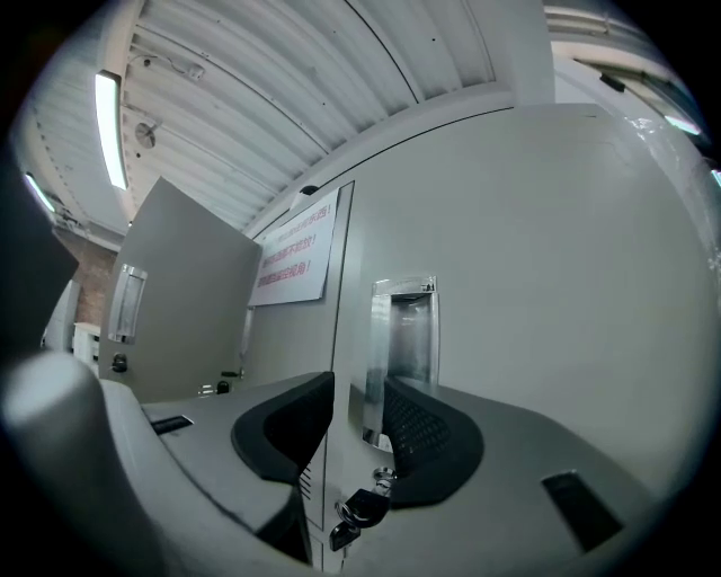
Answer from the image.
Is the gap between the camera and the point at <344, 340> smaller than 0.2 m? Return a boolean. True
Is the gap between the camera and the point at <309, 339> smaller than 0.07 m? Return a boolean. False
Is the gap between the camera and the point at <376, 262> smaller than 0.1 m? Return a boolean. False
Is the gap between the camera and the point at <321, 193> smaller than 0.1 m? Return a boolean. False
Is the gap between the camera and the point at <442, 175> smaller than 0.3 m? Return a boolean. True
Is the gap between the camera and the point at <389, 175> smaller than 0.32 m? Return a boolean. True
